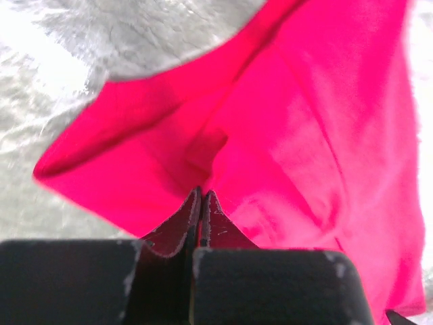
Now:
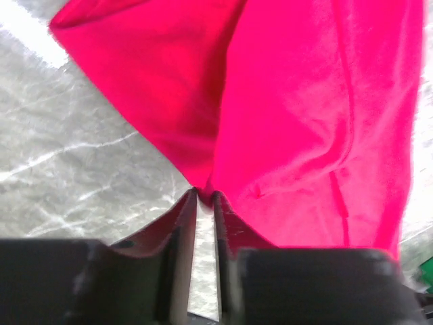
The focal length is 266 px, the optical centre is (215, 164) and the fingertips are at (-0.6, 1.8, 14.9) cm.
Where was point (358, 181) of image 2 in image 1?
[364, 236]
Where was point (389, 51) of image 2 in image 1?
[376, 135]
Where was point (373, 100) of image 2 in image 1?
[366, 174]
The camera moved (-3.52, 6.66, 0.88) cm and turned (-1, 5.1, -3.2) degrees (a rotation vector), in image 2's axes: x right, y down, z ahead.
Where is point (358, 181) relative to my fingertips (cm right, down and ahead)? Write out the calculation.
In image 1: (364, 236)
Lens distortion: small
With the camera's turn undone = (364, 236) rotated by (1, -5.1, 3.2) degrees = (330, 235)
Shift in y = 235 - 181 = 54 px
Pixels from centre = 235 - 164 = 71 px
Depth = (focal length · move down - pixels from centre · move ahead) / shift = (266 · 6.66 - 71 · 0.88) / 54 = (1771.56 - 62.48) / 54 = 1709.08 / 54 = 31.6 cm
Right of the camera ≈ 17.1 cm
Down from the camera ≈ 2.1 cm
From the fingertips = (right, down, depth) - fingertips = (17.1, 2.1, 31.6) - (-0.6, 1.8, 14.9) = (17.7, 0.3, 16.7) cm
Between the fingers? no
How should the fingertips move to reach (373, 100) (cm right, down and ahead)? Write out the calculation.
In image 1: (366, 174)
Lens distortion: small
With the camera's turn undone = (366, 174) rotated by (1, -5.1, 3.2) degrees = (335, 176)
Shift in y = 176 - 100 = 76 px
Pixels from centre = 176 - 164 = 12 px
Depth = (focal length · move down - pixels from centre · move ahead) / shift = (266 · 6.66 - 12 · 0.88) / 76 = (1771.56 - 10.56) / 76 = 1761 / 76 = 23.2 cm
Right of the camera ≈ 14.0 cm
Down from the camera ≈ -5.6 cm
From the fingertips = (right, down, depth) - fingertips = (14.0, -5.6, 23.2) - (-0.6, 1.8, 14.9) = (14.6, -7.4, 8.3) cm
Between the fingers? no
